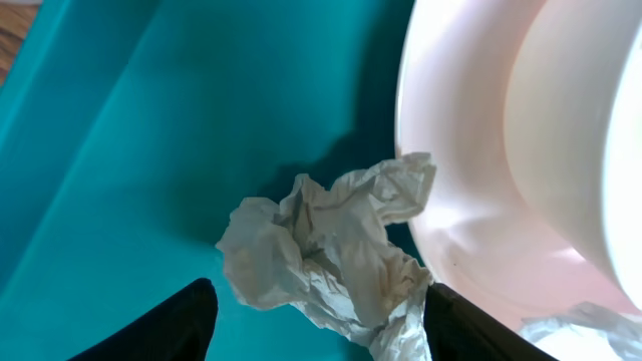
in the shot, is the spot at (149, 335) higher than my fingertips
no
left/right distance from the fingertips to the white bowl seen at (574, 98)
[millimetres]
right: 55 mm
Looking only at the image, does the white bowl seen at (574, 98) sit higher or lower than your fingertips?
higher
